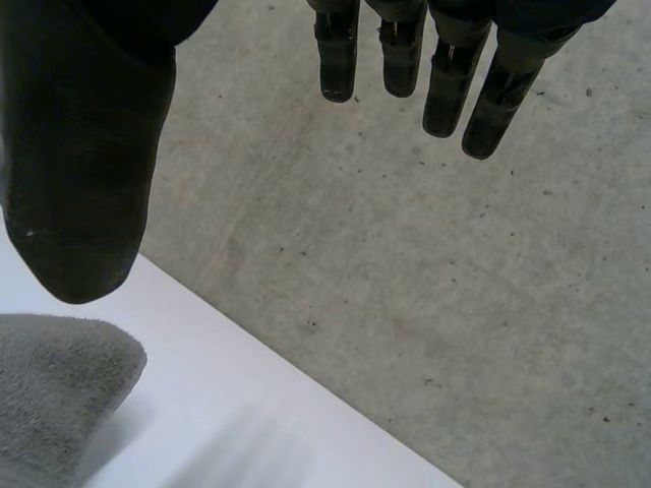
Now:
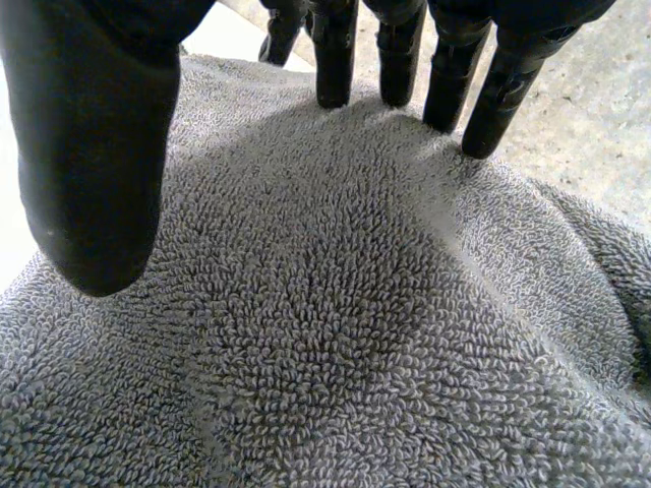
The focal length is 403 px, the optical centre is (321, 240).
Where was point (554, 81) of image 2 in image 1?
[292, 240]
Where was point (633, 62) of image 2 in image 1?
[343, 229]
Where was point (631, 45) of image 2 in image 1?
[340, 216]
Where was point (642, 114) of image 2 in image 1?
[356, 269]
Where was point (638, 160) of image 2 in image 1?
[359, 305]
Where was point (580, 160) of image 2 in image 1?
[319, 305]
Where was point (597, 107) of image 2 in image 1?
[325, 262]
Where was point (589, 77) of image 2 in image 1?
[316, 238]
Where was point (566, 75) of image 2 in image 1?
[300, 235]
